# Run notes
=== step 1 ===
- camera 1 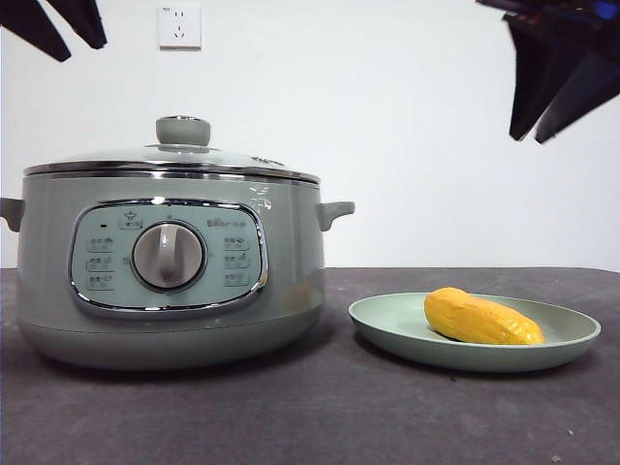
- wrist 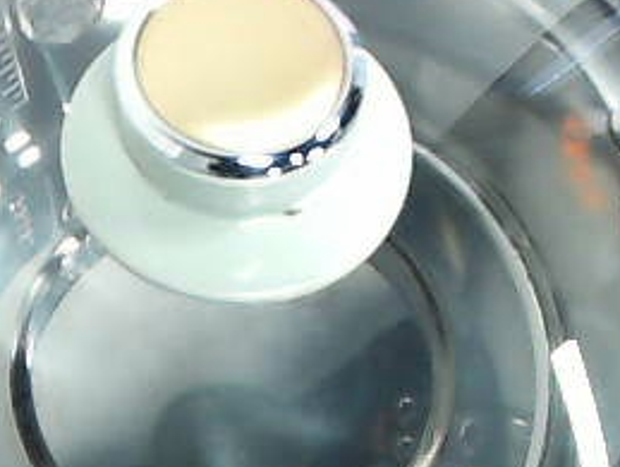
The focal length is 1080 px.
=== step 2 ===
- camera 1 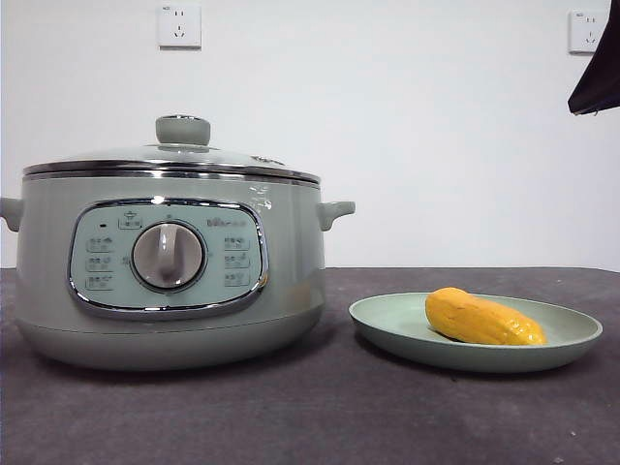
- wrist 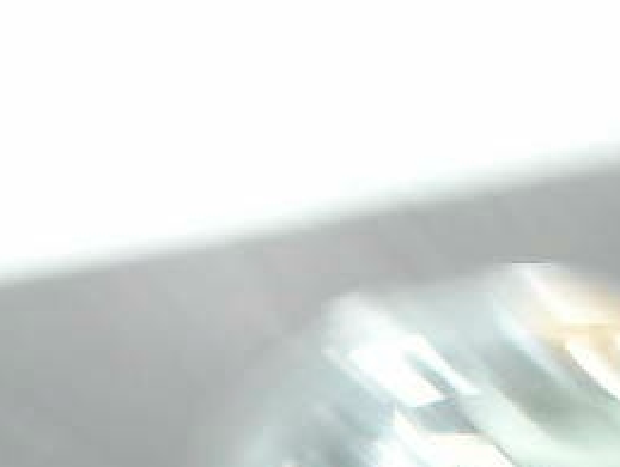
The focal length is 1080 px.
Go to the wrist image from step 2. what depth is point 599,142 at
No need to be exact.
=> About 92 cm
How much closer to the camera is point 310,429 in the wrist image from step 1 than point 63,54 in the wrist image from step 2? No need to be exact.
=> 47 cm
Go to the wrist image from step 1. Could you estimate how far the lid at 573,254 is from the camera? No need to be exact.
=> About 30 cm
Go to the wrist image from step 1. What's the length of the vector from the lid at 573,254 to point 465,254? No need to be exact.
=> About 4 cm
